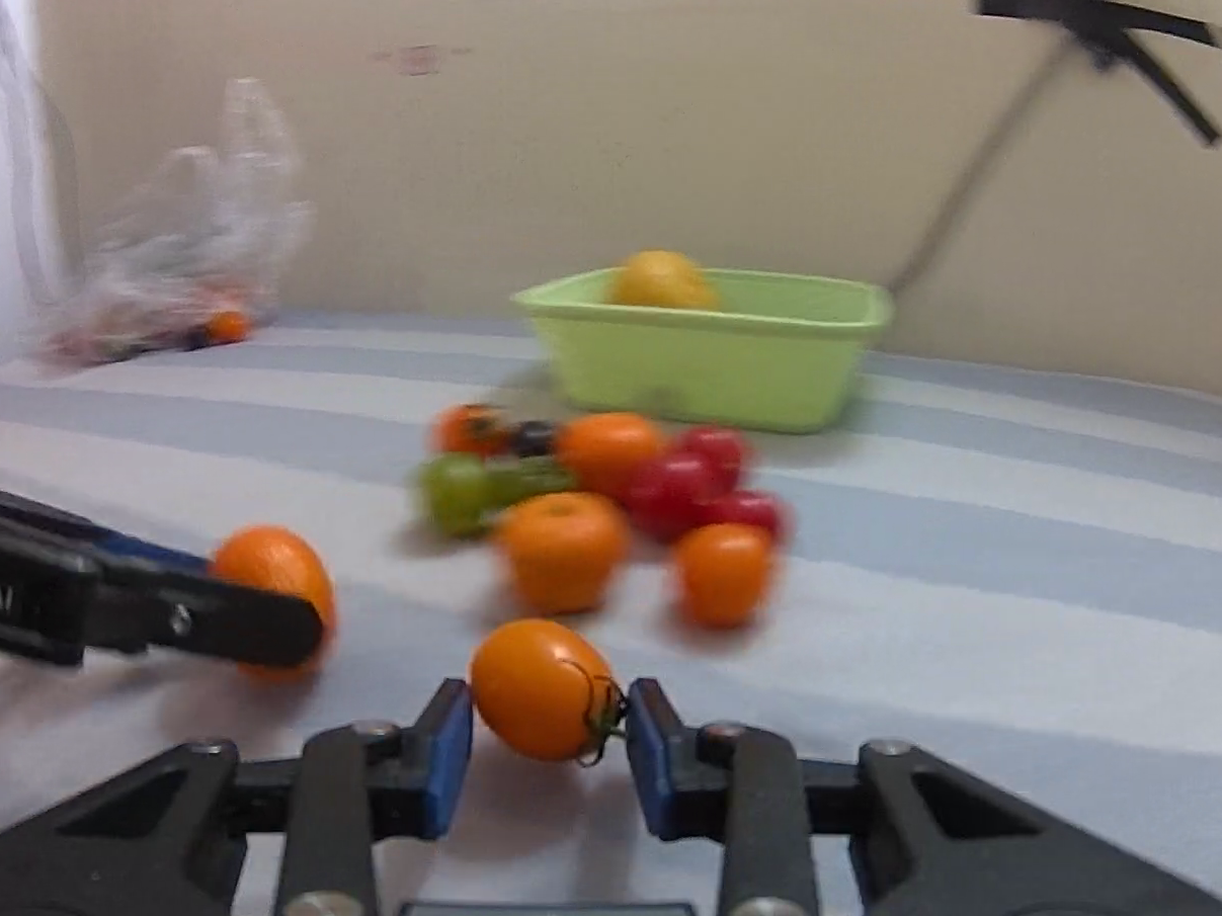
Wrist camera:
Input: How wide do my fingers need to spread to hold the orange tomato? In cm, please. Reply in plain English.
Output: My estimate is 3.2 centimeters.
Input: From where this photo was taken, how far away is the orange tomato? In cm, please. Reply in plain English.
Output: I'd estimate 13.9 centimeters.
